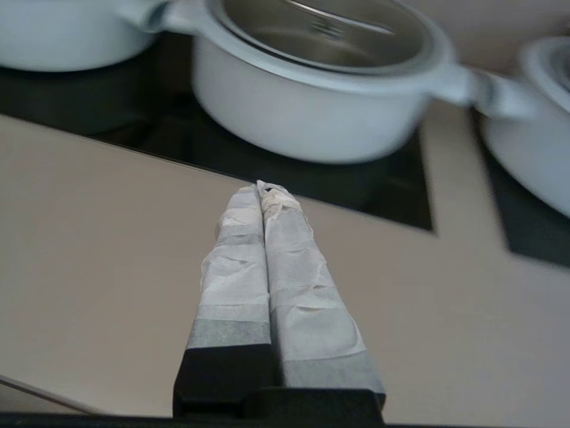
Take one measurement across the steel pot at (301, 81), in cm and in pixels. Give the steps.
Actual size ~ 33.6 cm
Endpoints: (193, 81), (474, 81)
Apparent size = 474 - 193 = 281 px
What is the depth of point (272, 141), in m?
0.441
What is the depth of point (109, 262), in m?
0.338
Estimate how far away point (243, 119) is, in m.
0.444
